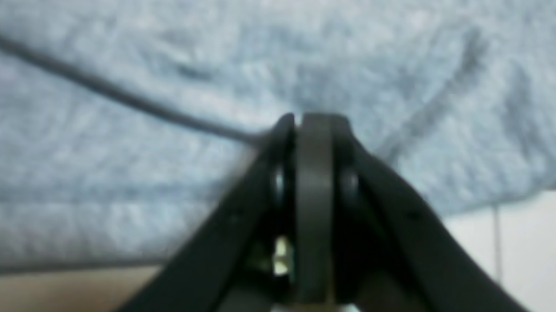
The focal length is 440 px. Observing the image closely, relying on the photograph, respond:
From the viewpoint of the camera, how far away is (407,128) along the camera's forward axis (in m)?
0.117

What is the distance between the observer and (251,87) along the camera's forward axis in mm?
117

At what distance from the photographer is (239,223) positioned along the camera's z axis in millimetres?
81

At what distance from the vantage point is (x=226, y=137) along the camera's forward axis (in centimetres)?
11.5

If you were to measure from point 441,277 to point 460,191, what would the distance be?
57mm

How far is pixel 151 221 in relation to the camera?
10.9 centimetres

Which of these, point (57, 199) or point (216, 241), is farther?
point (57, 199)

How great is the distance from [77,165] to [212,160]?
3.1 centimetres

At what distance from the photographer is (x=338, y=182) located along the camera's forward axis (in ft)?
0.298

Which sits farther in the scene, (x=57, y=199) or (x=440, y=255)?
(x=57, y=199)

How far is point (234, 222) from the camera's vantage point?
81 mm

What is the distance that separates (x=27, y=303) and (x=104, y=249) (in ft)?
0.069

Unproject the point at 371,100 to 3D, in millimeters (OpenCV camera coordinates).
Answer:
(25, -15, 118)

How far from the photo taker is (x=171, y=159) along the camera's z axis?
0.113 meters

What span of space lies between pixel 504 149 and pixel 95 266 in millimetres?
113

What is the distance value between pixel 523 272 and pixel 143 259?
0.357ft

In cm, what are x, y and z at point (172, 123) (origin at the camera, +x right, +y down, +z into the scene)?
(-2.6, -0.8, 11.5)

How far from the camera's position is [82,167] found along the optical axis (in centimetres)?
11.0

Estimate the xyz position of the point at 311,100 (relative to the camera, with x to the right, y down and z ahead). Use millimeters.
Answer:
(9, -15, 118)
